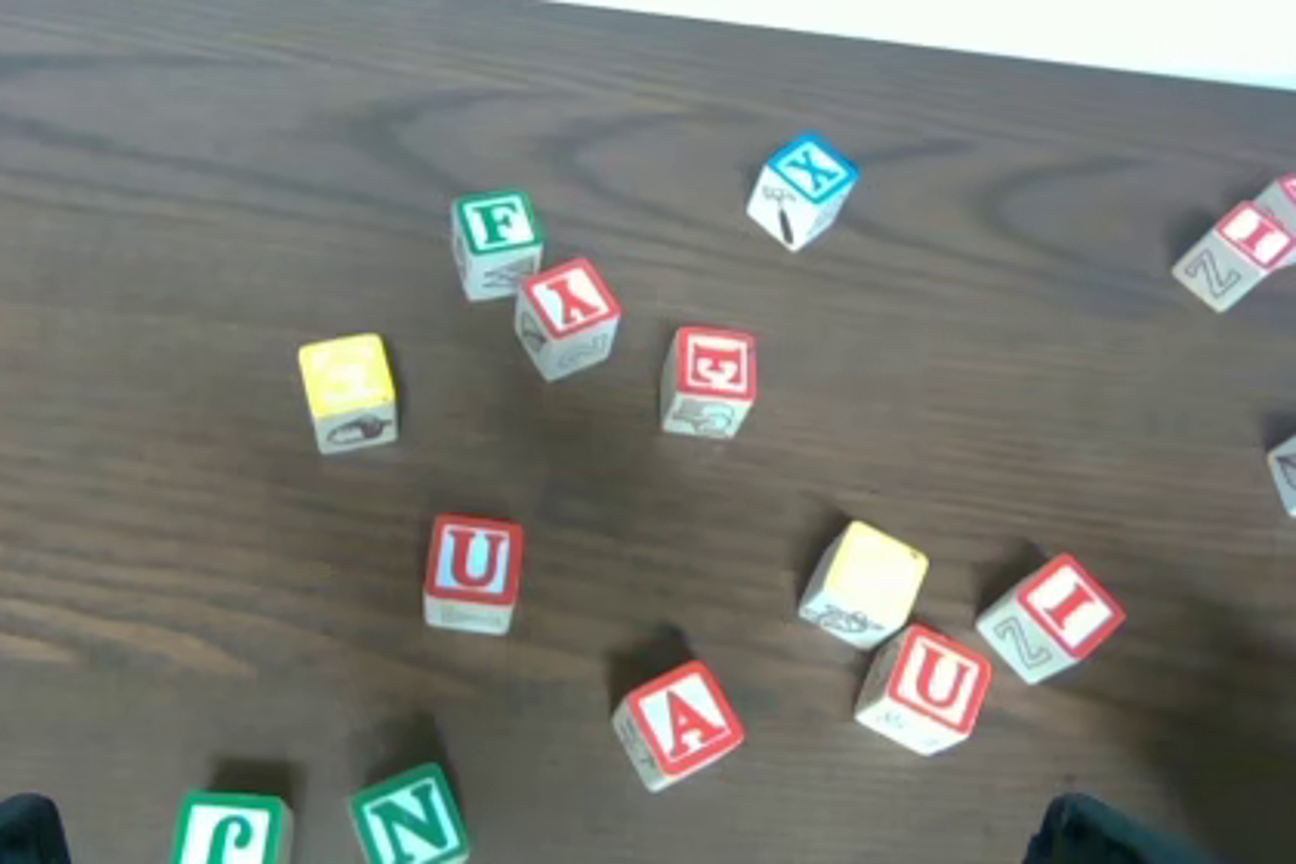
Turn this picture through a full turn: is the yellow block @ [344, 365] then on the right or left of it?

left

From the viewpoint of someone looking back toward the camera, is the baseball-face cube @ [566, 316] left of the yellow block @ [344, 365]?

yes

